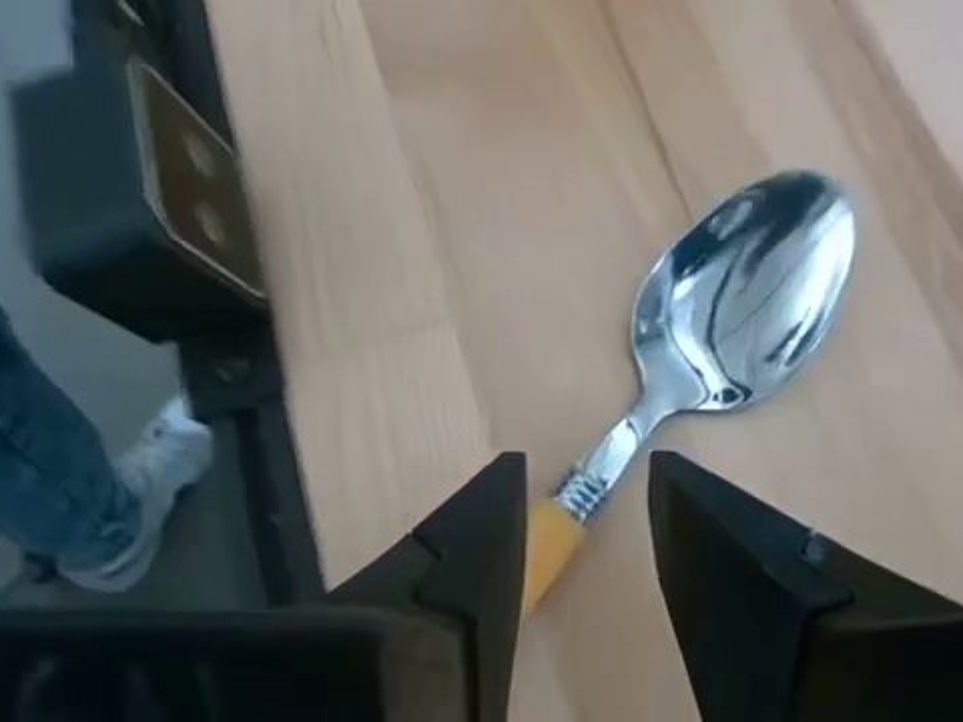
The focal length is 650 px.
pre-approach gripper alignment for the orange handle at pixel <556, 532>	Left: 4 mm; down: 30 mm.
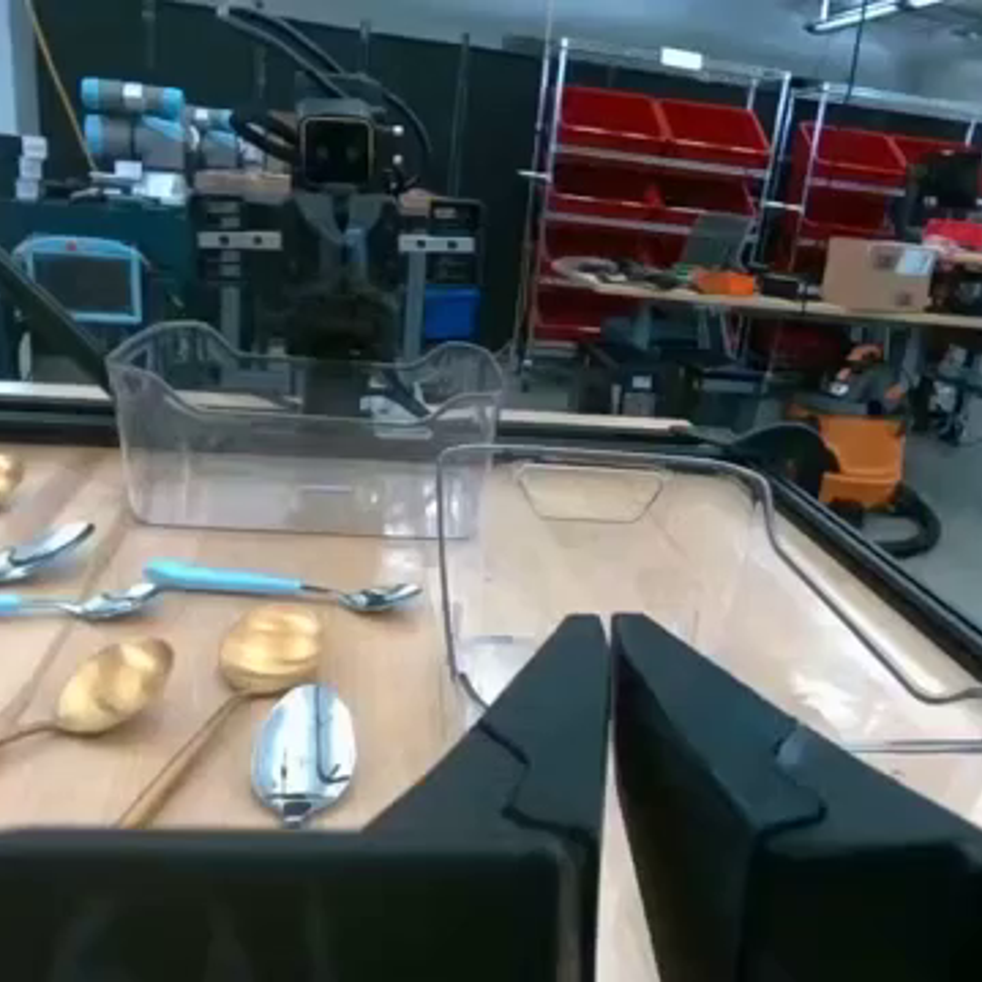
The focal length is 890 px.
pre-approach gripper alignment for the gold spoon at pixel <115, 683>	Left: 185 mm; down: 154 mm.
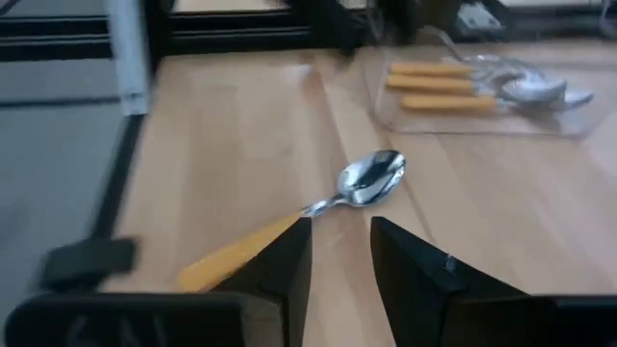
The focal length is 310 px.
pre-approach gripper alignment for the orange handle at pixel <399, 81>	Right: 84 mm; up: 30 mm.
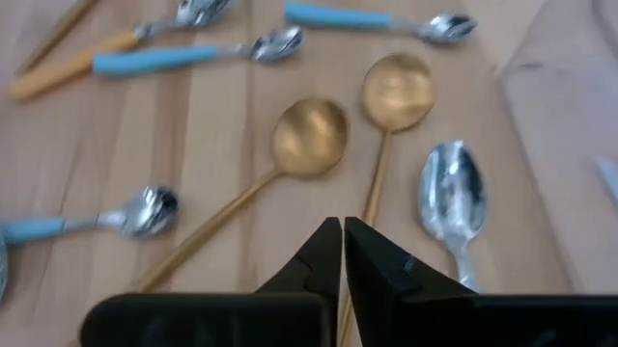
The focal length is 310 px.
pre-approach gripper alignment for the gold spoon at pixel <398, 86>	Right: 49 mm; up: 36 mm.
